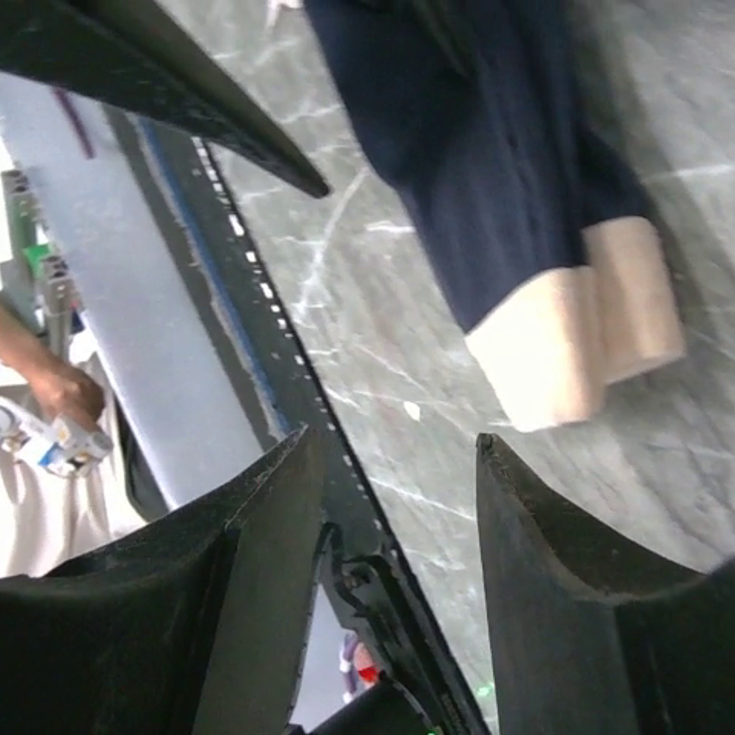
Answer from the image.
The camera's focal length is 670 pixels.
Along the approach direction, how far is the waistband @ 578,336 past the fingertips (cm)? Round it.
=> Approximately 2 cm.
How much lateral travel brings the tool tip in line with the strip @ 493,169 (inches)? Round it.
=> 1 in to the right.
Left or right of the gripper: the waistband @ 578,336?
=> Right.
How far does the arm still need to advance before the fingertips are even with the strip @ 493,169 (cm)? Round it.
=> Approximately 7 cm.
